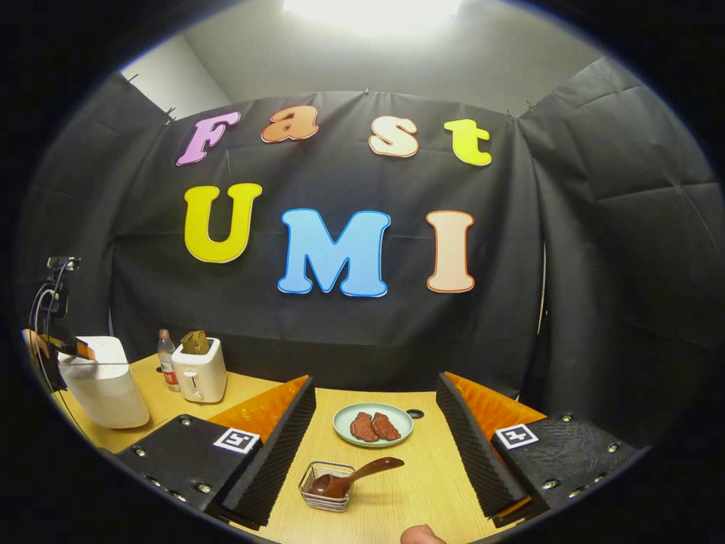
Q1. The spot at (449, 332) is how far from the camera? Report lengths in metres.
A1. 0.780 m

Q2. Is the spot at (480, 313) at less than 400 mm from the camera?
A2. nope

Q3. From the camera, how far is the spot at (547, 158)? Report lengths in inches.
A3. 24.2 in

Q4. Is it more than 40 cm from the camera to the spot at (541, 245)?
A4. yep

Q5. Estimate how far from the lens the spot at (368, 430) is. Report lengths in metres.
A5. 0.479 m

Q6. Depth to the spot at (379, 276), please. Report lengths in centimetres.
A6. 79.7 cm

